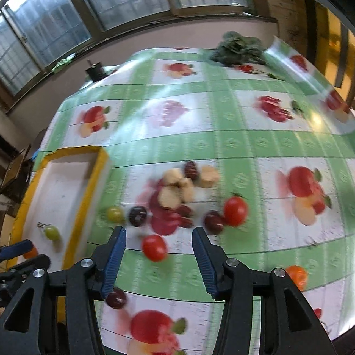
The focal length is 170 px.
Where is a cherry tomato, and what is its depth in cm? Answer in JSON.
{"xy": [154, 248], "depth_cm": 18.1}
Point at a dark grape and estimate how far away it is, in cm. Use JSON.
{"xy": [115, 298], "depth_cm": 16.5}
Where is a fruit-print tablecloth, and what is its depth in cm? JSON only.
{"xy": [236, 134], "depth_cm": 24.9}
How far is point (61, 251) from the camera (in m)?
0.239
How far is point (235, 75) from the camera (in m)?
0.340
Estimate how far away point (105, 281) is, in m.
0.066
